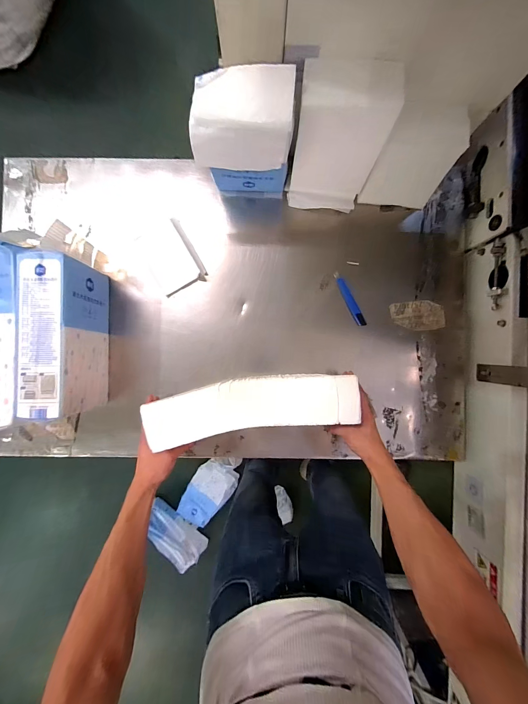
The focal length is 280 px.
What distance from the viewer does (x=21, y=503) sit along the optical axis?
1467 millimetres

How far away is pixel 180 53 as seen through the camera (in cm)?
132.4

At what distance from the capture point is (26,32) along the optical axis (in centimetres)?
124.2

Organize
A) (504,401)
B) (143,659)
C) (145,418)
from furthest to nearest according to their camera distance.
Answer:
(143,659) > (504,401) > (145,418)

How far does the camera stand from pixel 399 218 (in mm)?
658

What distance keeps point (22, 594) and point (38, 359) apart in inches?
69.70

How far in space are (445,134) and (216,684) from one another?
97.8cm

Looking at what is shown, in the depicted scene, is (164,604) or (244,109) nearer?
(244,109)

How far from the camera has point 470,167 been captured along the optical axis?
666 mm

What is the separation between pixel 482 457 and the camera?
2.127 ft

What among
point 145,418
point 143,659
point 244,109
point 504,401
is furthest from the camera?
point 143,659

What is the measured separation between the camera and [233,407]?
19.94 inches

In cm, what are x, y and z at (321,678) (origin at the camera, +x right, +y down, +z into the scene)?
(6.9, 39.2, 33.5)

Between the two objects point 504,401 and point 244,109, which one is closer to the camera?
point 244,109

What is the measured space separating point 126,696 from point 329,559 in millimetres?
1372

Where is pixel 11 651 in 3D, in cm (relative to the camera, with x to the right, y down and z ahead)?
(-124.5, 147.3, 137.3)

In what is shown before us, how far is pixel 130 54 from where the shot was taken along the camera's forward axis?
1344 millimetres

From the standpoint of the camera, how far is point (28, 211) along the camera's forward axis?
65.4cm

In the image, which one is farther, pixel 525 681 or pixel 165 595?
pixel 165 595

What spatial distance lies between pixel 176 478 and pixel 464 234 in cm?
141.0

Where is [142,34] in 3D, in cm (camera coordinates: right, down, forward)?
(-56.8, -148.3, 130.0)

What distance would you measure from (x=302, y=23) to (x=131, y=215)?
0.486m

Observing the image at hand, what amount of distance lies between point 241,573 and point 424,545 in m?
0.327
